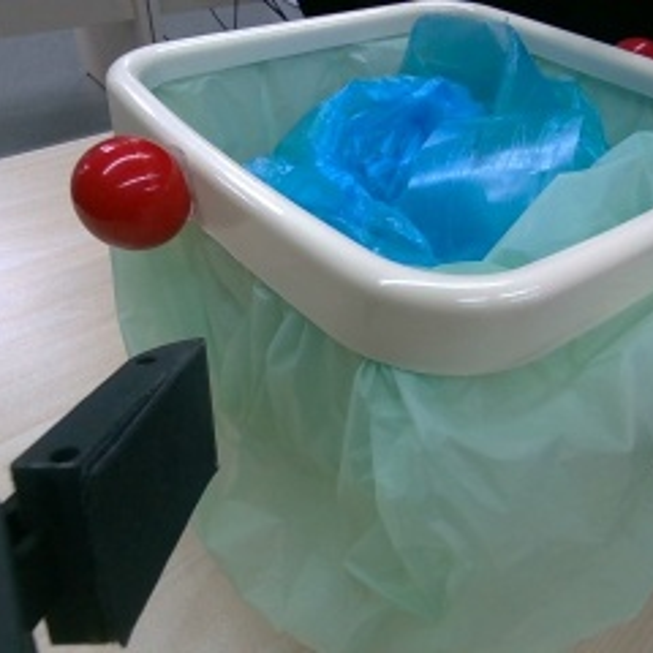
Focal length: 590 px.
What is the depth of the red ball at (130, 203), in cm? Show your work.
Physical span ≈ 2.7 cm
Endpoints: (130, 137), (130, 248)
Apparent span = 248 - 137 = 111 px
Depth = focal length · physical span / apparent span = 590 · 2.7 / 111 = 14.4 cm
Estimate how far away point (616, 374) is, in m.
0.107
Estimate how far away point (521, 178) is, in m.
0.173
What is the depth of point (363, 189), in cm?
18.3
